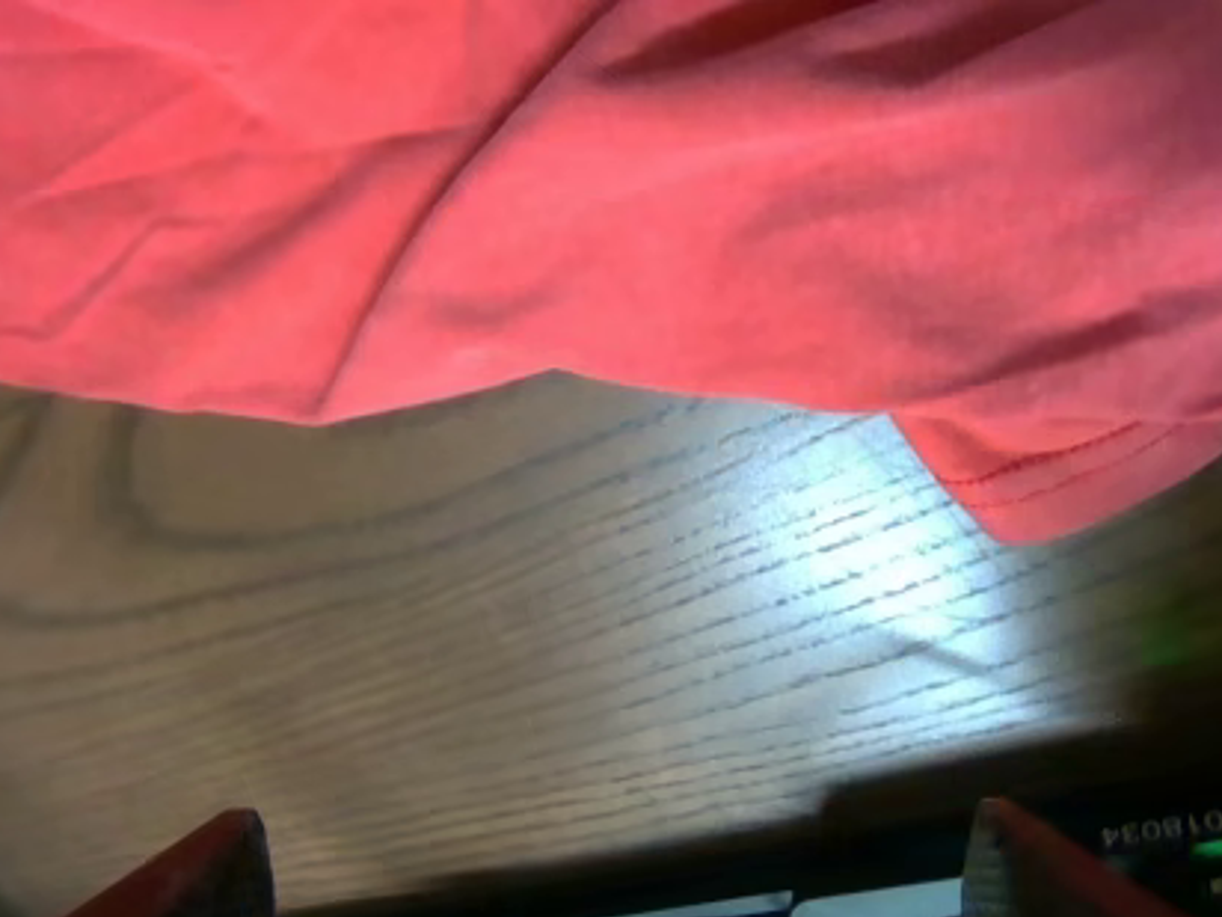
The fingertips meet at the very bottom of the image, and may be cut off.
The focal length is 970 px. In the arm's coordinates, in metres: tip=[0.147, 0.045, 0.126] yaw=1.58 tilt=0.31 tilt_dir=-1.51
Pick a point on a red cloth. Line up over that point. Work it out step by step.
Red cloth: at (1045, 224)
Where the gripper would land: (806, 426)
Error right in the image ~ 0.040 m
Error up in the image ~ 0.049 m
Image right, in the arm's axes = (cos(yaw), sin(yaw)) = (cos(1.58), sin(1.58)) = (-0.009, 1.000)
Image up, in the arm's axes = (-sin(yaw), cos(yaw)) = (-1.000, -0.009)
Move = error right * image right + error up * image up = 0.040 * (-0.009, 1.000) + 0.049 * (-1.000, -0.009) = (-0.049, 0.040) m
Goal = tip + move = (0.147, 0.045) + (-0.049, 0.040) = (0.098, 0.085) m
Distance to move = sqrt((-0.049)**2 + 0.040**2) = 0.063 m
Lined up before moving (within 0.02 m)? 0.063 >= 0.02, so no
